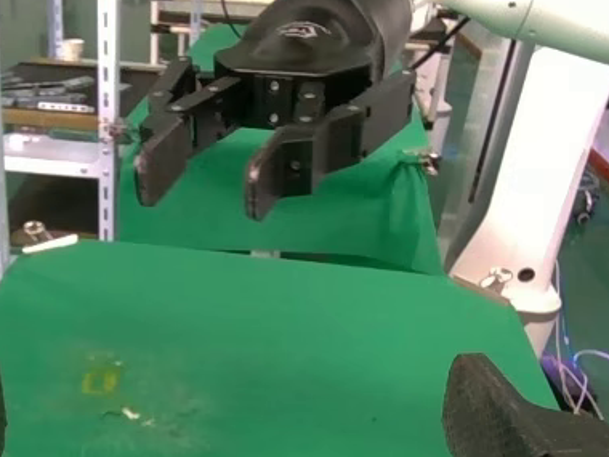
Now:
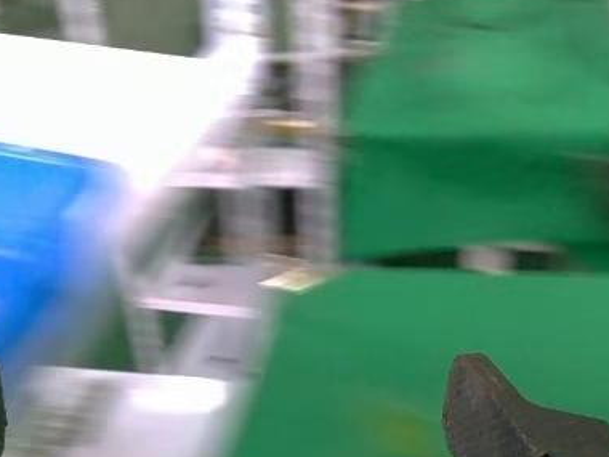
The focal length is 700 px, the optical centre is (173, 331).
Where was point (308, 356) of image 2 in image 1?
[25, 307]
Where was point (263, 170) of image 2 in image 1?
[51, 160]
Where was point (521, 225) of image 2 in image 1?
[277, 225]
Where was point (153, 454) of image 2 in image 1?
out of view
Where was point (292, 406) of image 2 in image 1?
out of view
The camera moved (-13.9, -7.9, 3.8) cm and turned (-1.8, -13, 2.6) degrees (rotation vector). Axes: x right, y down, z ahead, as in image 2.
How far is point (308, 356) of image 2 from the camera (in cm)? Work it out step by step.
Same point in image 1: (25, 307)
Lens distortion: small
With the camera's turn undone = (25, 307) rotated by (1.8, 13, -2.6) degrees = (184, 289)
Parallax in x = 184 − 308 = -124 px
Pixels from centre = 184 − 173 = 11 px
Depth = (focal length × move right − pixels from centre × move ahead) / parallax = (700 × (-13.9) − 11 × 3.8) / (-124) = (-9730 − 41.8) / (-124) = -9771.8 / (-124) = 78.8 cm
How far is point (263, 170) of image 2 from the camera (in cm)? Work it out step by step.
Same point in image 1: (51, 160)
Lens distortion: small
With the camera's turn undone = (51, 160) rotated by (1.8, 13, -2.6) degrees = (203, 141)
Parallax in x = 203 − 263 = -60 px
Pixels from centre = 203 − 173 = 30 px
Depth = (focal length × move right − pixels from centre × move ahead) / parallax = (700 × (-13.9) − 30 × 3.8) / (-60) = (-9730 − 114) / (-60) = -9844 / (-60) = 164.1 cm
